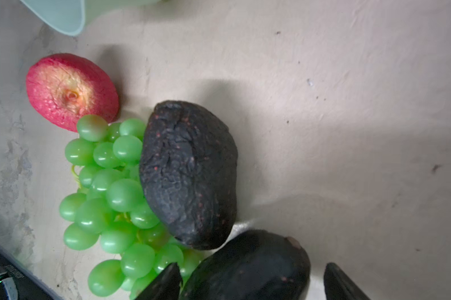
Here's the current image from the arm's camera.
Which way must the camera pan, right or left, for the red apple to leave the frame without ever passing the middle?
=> right
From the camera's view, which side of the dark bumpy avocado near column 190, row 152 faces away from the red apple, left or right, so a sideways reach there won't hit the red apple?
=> right
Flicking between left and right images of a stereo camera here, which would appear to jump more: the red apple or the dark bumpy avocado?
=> the dark bumpy avocado
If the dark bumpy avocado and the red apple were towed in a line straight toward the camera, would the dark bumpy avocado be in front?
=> yes
